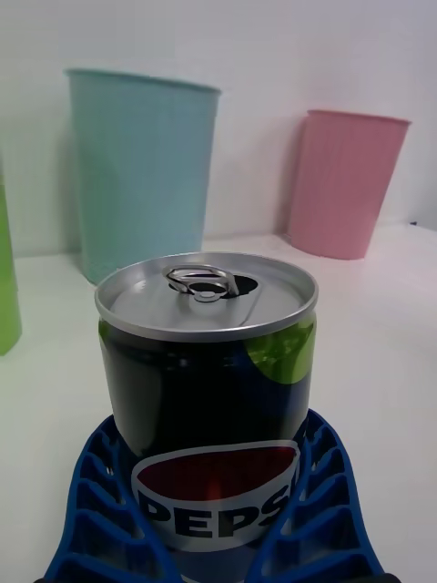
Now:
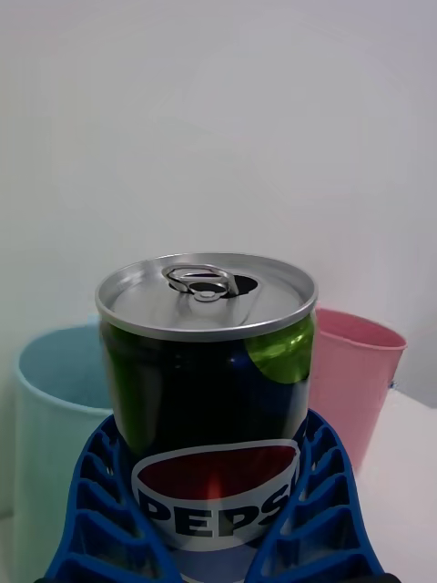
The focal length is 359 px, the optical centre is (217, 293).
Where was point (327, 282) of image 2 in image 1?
[342, 83]
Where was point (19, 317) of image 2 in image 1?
[65, 64]
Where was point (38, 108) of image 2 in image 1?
out of view
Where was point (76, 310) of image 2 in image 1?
[110, 66]
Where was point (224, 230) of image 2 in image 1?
[234, 2]
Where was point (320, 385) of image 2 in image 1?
[327, 162]
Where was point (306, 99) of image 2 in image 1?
out of view
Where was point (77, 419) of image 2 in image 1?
[113, 81]
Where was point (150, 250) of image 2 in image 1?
[167, 15]
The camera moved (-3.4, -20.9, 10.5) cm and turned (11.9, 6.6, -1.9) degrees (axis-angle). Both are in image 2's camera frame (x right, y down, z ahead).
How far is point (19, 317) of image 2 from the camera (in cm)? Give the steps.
Match in image 1: (65, 64)
Lens distortion: small
Corrected for the turn = (65, 64) rotated by (-11.9, -6.6, 1.9) degrees = (39, 144)
Disparity in y = 144 - 317 = -173 px
Pixels from centre = 144 - 293 = -149 px
Depth = (focal length × move down - pixels from centre × move ahead) / disparity = (359 × (-20.9) - (-149) × 10.5) / (-173) = (-7503.1 - (-1564.5)) / (-173) = -5938.6 / (-173) = 34.3 cm
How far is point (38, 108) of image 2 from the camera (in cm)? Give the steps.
Match in image 1: out of view, so can't triangulate
Depth ≈ 29.9 cm
